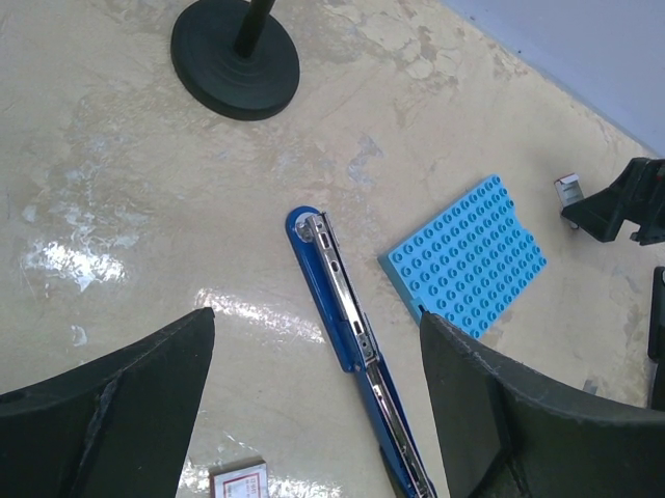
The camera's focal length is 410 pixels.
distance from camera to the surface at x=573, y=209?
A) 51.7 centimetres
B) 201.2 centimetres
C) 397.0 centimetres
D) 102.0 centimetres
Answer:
A)
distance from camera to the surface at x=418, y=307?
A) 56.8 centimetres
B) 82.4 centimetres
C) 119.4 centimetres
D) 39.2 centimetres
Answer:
D)
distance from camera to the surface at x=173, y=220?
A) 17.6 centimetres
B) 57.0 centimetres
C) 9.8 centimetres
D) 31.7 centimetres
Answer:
D)
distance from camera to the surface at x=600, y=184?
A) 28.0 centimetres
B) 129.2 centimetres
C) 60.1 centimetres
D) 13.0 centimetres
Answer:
C)
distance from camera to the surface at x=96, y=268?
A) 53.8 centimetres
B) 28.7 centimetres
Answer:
B)
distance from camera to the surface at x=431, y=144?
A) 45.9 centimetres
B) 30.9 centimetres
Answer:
A)
